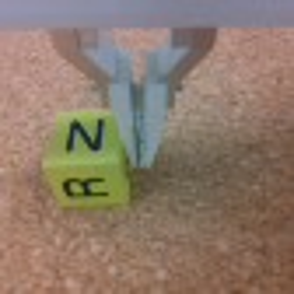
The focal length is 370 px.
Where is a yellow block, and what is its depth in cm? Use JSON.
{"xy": [85, 162], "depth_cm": 17.1}
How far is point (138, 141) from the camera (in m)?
0.173
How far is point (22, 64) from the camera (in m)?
0.269
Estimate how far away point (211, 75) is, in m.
0.244
